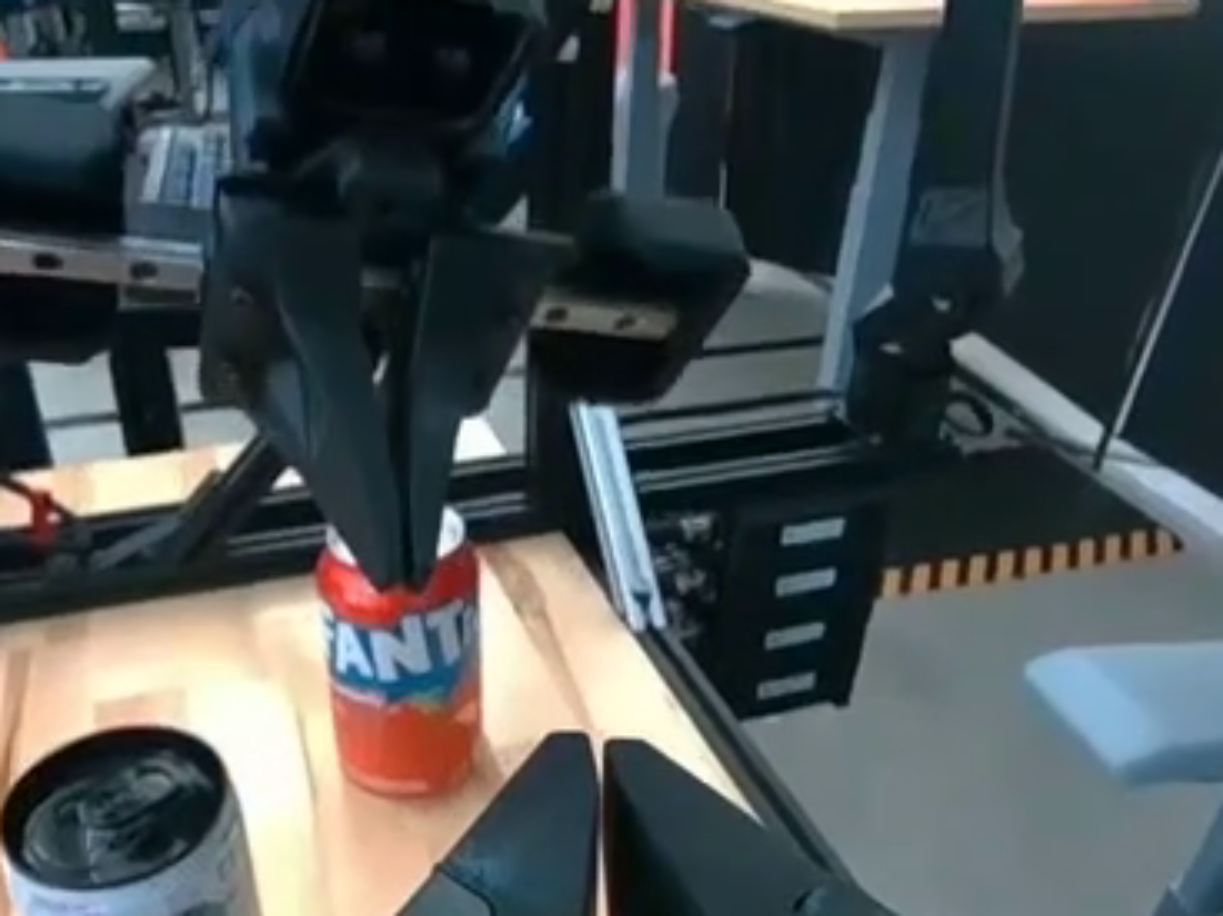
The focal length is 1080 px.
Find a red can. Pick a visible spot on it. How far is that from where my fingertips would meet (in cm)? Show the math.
Where the fingertips would meet: at (599, 781), depth ≈ 11.0 cm
Red can: at (404, 647), depth ≈ 42.1 cm
Ahead = object depth - fingertip depth = 42.1 - 11.0 = 31.1 cm
Right of the fingertips ≈ -4.7 cm
Down from the fingertips ≈ 0.2 cm
Total distance = √(ahead² + right² + down²) = √(31.1² + (-4.7)² + 0.2²) = 31.5 cm
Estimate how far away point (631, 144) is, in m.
3.172
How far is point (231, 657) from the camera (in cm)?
55.8
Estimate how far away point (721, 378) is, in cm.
289.1
